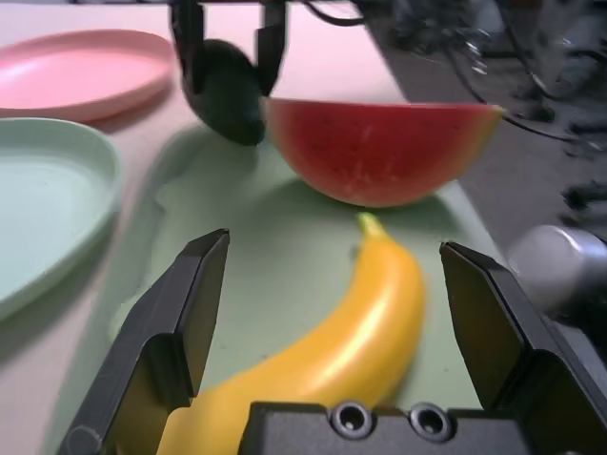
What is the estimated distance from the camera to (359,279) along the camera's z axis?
0.571ft

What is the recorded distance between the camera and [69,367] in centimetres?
16.9

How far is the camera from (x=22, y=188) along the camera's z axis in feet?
0.836

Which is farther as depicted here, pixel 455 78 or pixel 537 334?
pixel 455 78

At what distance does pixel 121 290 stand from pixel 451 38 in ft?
9.792

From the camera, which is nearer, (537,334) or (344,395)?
(537,334)

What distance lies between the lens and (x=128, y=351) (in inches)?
2.88

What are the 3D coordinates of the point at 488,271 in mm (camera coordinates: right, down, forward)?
(48, 11, 97)

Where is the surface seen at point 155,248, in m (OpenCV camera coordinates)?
(-0.087, 0.012, 0.222)

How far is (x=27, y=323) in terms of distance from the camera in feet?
0.610

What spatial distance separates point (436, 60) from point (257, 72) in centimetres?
255.9

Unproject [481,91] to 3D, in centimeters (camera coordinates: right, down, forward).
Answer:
(100.8, -77.2, 212.0)

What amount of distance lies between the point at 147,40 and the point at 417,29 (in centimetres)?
257.2

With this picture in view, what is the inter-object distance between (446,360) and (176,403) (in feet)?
0.423

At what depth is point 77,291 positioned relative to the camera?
200 millimetres

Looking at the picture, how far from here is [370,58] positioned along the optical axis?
0.456 meters

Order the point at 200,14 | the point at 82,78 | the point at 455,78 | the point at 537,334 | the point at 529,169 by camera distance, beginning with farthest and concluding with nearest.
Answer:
the point at 455,78
the point at 529,169
the point at 82,78
the point at 200,14
the point at 537,334

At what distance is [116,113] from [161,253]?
0.189 metres

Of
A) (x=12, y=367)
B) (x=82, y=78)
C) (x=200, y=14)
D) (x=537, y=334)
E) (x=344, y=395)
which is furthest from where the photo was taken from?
(x=82, y=78)

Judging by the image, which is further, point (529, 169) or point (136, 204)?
point (529, 169)

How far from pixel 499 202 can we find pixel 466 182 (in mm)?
157

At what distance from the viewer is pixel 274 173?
0.910 ft

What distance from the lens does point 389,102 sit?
14.84 inches
